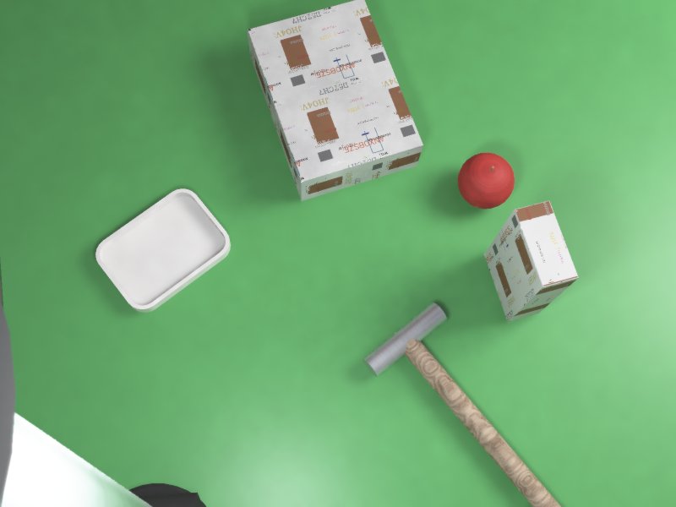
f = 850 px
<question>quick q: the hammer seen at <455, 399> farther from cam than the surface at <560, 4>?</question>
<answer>no</answer>
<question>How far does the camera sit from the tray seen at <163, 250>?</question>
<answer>41.1 inches</answer>
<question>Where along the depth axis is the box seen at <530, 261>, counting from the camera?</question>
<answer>35.5 inches</answer>
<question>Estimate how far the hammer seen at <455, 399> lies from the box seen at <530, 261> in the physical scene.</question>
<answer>7.5 inches</answer>
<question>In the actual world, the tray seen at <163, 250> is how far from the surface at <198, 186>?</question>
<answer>3.7 inches</answer>
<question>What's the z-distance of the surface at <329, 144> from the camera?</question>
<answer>40.5 inches</answer>
